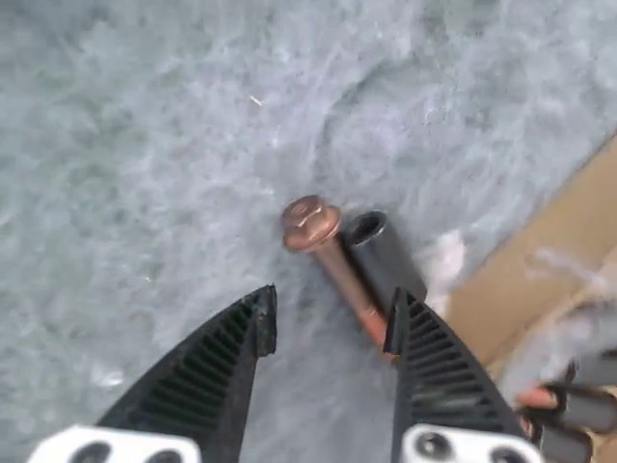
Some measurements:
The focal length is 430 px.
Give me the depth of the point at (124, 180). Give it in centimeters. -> About 13 centimeters.
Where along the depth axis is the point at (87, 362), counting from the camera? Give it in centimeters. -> About 14 centimeters.
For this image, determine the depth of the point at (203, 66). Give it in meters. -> About 0.13 meters.
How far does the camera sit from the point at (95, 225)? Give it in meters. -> About 0.13 meters.
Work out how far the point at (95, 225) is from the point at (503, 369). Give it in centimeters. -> About 17 centimeters.
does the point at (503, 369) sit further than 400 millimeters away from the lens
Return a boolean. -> False
